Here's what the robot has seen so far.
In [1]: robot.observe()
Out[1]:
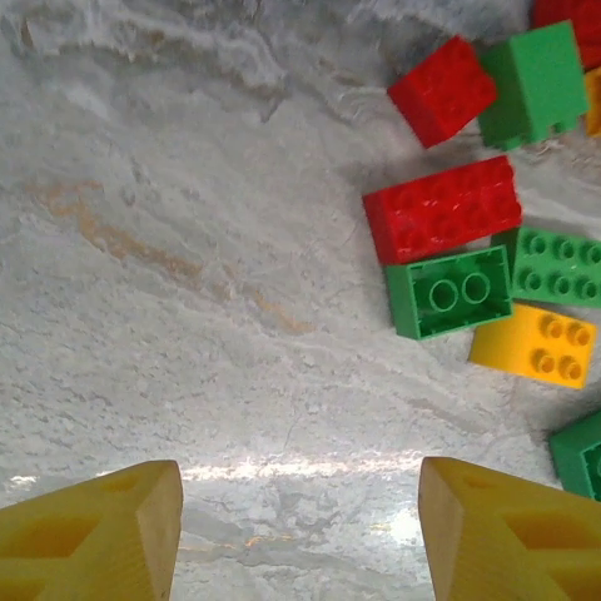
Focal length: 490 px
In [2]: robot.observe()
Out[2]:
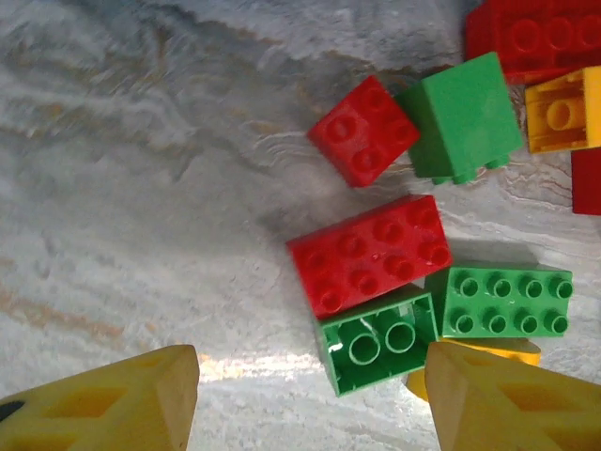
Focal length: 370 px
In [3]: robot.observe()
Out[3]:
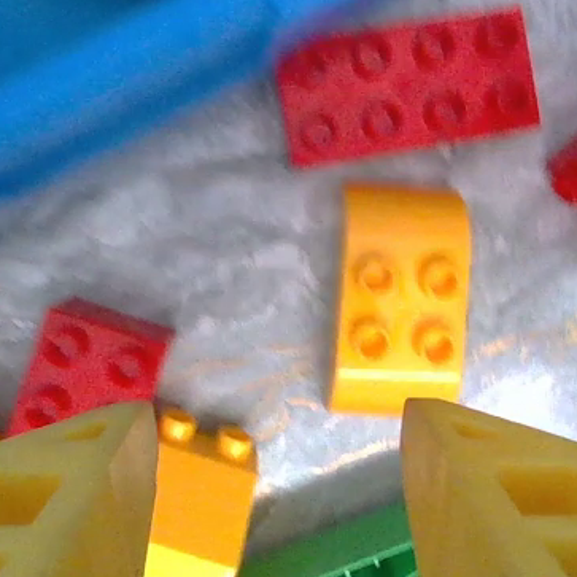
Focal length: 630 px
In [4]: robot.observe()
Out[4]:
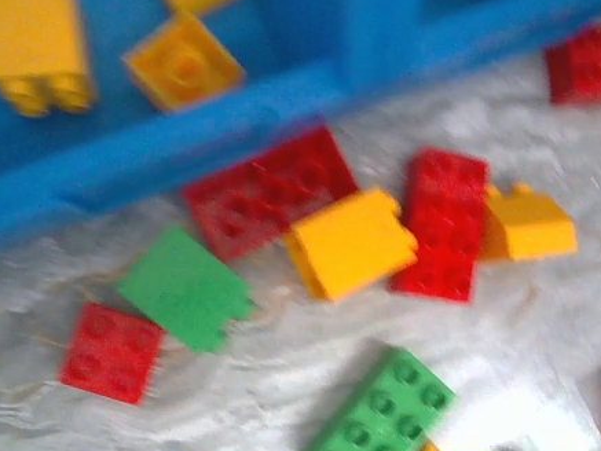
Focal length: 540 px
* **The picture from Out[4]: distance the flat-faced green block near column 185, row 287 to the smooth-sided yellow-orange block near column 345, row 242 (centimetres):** 6
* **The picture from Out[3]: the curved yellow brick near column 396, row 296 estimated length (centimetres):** 6
